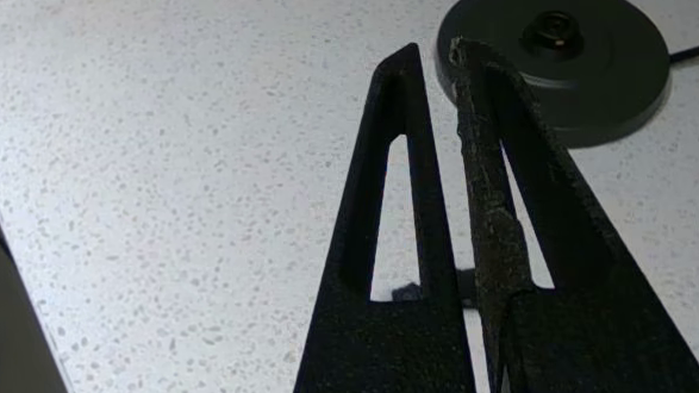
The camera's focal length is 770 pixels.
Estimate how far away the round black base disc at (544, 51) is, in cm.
46.9
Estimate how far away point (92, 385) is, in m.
0.34
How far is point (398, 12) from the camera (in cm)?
51.7
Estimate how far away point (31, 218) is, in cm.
40.4
